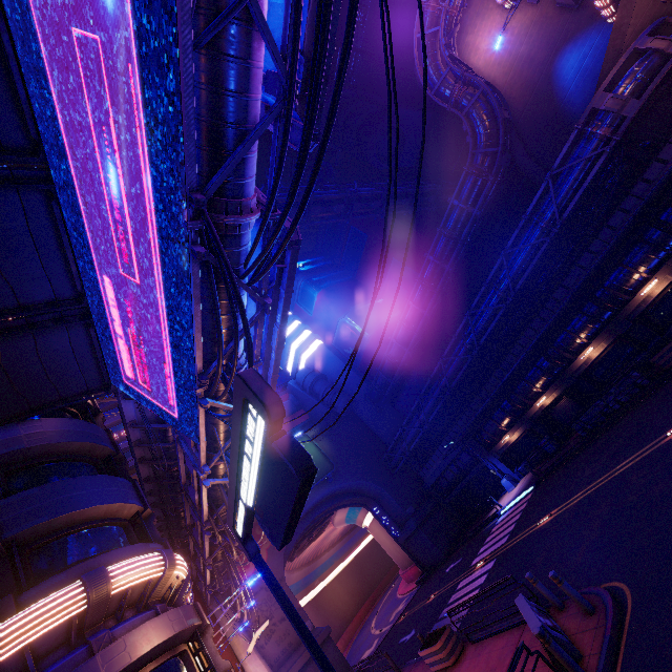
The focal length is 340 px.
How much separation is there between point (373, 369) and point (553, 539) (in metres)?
29.7

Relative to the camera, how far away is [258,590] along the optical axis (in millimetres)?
27422

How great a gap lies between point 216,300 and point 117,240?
9.33 feet

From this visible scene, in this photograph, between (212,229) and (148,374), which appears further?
(148,374)

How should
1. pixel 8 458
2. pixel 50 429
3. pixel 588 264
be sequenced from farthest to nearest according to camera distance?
pixel 588 264 → pixel 50 429 → pixel 8 458

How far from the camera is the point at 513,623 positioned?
1113 cm

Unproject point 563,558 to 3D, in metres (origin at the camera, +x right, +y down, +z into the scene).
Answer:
(8.31, 8.12, 12.29)

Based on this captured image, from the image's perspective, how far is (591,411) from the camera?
20.6 meters

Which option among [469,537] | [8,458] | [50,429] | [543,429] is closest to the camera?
[8,458]

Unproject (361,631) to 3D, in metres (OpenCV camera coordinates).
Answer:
(3.65, 41.98, 47.72)

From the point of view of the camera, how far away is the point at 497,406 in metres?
28.0

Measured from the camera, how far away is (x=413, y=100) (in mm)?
55438

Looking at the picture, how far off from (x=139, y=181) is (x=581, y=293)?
22.0 meters

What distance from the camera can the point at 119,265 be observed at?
27.9 feet

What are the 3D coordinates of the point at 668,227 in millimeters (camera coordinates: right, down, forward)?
(17710, -5792, 17906)

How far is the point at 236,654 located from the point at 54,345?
2486 centimetres

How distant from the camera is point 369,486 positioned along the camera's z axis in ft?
122

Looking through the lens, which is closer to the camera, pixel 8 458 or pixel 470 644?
pixel 8 458

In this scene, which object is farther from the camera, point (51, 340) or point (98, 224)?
point (51, 340)

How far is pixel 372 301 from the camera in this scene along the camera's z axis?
162 inches

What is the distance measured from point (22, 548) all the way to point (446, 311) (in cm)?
4057

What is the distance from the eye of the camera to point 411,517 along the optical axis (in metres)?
34.9

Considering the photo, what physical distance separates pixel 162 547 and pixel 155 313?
30.5 feet
